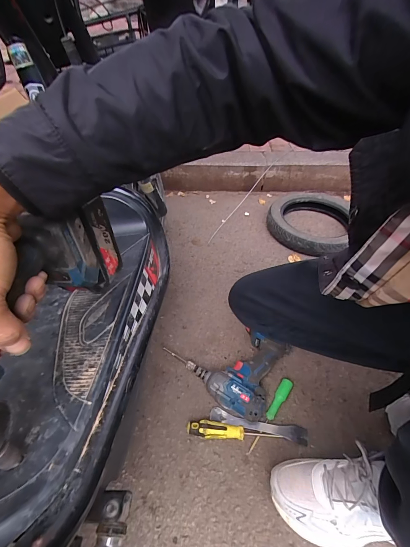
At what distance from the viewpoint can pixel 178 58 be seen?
190 mm

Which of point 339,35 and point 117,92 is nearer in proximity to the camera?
point 339,35

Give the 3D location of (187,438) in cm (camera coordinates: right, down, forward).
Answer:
(-3.5, 33.2, 55.7)

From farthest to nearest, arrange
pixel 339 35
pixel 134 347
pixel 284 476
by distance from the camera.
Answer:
pixel 284 476
pixel 134 347
pixel 339 35

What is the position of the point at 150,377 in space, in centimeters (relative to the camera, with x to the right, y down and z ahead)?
(-12.9, 24.4, 64.6)

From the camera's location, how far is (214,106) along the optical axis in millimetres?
216

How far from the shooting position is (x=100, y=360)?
0.343 metres

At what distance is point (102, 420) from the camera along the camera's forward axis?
0.971 ft

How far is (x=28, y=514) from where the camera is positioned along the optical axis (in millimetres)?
218

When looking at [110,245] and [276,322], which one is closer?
[110,245]

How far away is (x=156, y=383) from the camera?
2.088ft

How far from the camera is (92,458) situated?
265mm

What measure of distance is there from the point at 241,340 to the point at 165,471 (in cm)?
32.9

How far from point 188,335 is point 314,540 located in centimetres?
44.6

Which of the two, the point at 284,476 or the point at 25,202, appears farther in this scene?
the point at 284,476

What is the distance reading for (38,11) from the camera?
418 mm

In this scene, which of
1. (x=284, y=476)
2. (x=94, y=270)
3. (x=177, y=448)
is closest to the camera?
(x=94, y=270)

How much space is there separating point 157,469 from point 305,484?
0.262m

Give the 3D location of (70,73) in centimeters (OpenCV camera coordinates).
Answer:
(-9.3, -13.8, 19.0)

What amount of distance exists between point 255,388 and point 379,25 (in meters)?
0.568

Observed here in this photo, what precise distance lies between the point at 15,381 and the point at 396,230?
0.419 meters

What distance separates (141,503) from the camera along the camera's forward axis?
483 millimetres

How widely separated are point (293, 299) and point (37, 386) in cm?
41.4
